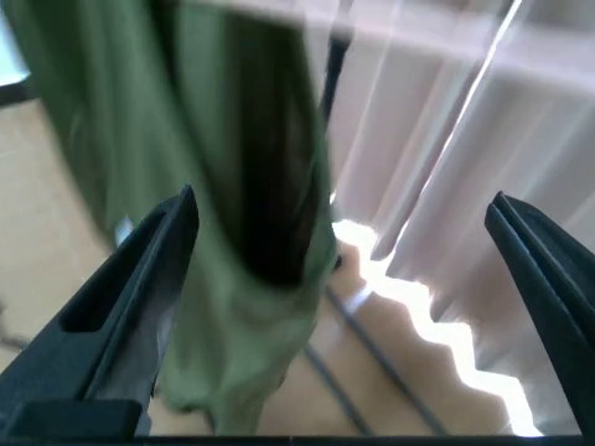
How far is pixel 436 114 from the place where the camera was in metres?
0.76

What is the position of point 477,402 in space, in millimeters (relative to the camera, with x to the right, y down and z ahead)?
(455, 451, 987)

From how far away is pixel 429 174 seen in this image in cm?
85.4

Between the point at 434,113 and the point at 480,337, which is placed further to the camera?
the point at 480,337

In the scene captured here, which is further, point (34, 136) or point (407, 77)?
point (34, 136)

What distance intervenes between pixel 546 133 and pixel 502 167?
0.354 ft

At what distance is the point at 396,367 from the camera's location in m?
1.01

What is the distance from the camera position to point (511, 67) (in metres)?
0.61

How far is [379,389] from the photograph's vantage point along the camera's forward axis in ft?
3.21

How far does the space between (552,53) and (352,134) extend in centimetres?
47.9

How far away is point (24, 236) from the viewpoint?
1.20 meters

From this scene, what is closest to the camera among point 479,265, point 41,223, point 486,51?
point 486,51

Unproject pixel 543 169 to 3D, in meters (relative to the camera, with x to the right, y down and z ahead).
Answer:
(0.415, -0.091, 0.656)

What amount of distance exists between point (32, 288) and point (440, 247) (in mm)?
1089

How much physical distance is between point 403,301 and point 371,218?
249mm

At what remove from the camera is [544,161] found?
2.124 feet

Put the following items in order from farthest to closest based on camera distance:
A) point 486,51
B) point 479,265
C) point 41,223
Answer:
point 41,223
point 479,265
point 486,51

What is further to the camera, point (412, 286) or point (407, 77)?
point (412, 286)

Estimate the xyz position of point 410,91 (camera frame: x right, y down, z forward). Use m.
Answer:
(0.222, -0.258, 0.774)

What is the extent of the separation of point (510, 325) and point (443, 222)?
0.974ft

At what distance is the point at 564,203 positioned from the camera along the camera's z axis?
66.2 cm

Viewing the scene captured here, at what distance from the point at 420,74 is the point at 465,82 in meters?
0.09

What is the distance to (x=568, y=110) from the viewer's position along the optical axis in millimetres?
577
